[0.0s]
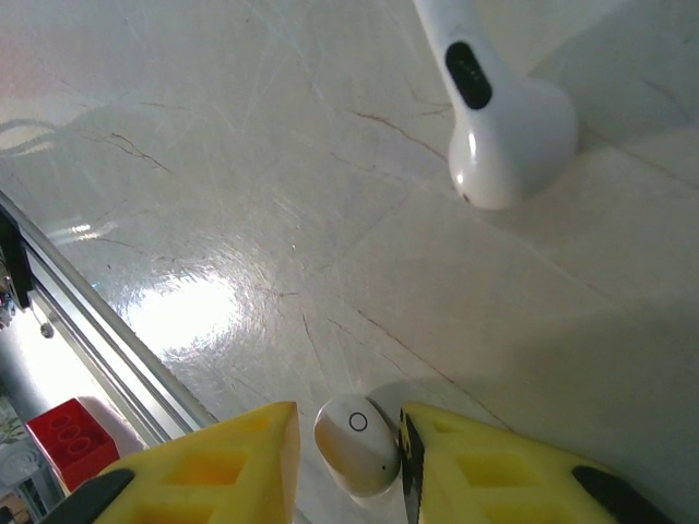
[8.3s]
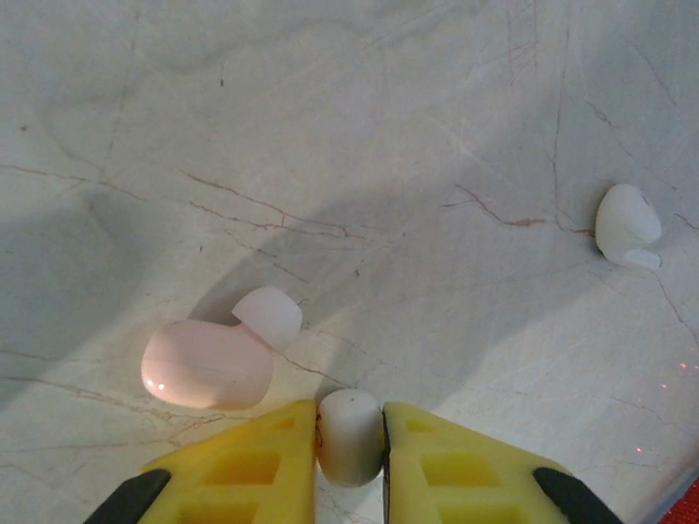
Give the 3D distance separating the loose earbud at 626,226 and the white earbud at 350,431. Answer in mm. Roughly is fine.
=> 83
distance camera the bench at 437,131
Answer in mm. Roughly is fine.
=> 85
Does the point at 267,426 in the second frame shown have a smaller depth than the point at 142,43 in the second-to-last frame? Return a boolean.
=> true
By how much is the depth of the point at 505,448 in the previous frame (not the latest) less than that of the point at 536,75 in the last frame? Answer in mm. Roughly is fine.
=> 21
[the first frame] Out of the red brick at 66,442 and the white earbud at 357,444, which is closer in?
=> white earbud
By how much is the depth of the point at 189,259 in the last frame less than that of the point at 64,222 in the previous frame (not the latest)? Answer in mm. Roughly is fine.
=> 122
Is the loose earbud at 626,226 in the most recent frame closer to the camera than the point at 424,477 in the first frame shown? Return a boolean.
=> false
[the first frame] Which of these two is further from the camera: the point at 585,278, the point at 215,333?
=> point at 215,333
